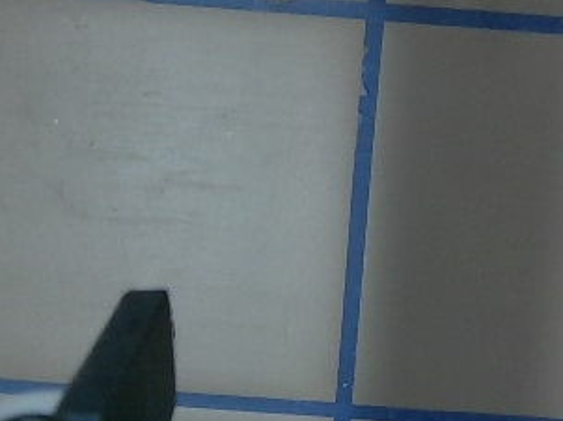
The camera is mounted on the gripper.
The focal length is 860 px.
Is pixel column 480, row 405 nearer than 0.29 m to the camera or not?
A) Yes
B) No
B
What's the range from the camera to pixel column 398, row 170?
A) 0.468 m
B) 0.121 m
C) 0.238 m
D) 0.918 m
A
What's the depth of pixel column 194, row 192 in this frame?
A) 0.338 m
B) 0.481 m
B
